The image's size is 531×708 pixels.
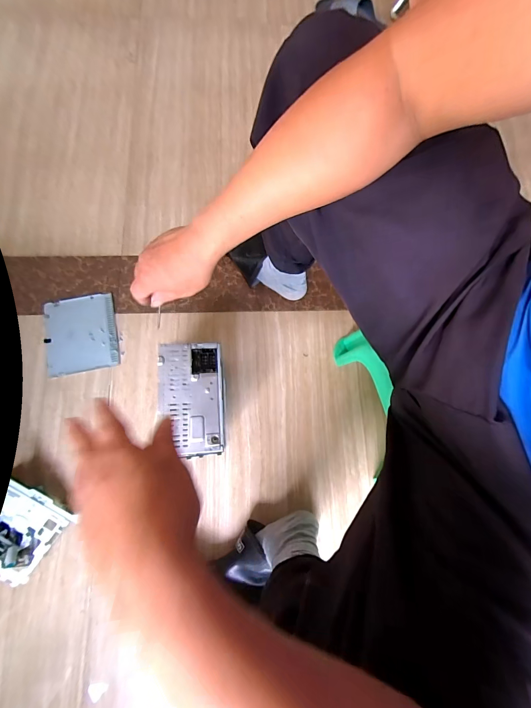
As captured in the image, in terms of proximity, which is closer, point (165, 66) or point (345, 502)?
point (345, 502)

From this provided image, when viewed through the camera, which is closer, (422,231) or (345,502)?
(422,231)

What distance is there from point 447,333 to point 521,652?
27.0 centimetres

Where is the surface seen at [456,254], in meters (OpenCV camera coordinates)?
(0.211, -0.110, 0.350)

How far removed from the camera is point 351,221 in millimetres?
372

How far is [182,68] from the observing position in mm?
938

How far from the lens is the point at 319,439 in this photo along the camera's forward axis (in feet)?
2.318

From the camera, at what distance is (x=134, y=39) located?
94.2 centimetres

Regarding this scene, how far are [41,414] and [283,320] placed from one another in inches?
22.78

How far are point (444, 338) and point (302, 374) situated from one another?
15.75 inches

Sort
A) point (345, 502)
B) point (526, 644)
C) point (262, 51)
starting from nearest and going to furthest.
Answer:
1. point (526, 644)
2. point (345, 502)
3. point (262, 51)

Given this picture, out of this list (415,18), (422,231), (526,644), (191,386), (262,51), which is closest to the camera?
(415,18)

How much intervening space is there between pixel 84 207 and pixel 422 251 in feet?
2.609

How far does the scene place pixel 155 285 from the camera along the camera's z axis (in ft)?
1.220

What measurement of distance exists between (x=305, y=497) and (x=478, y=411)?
468 millimetres

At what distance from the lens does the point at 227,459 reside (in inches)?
27.21

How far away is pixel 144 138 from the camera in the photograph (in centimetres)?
82.8

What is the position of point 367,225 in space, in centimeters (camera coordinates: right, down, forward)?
(12.0, -15.0, 37.0)

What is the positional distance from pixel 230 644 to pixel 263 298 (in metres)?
0.671

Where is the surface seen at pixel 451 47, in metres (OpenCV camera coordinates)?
(0.119, -0.197, 0.203)

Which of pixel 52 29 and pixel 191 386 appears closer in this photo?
pixel 191 386

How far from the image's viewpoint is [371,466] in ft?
2.295

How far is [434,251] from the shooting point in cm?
35.8
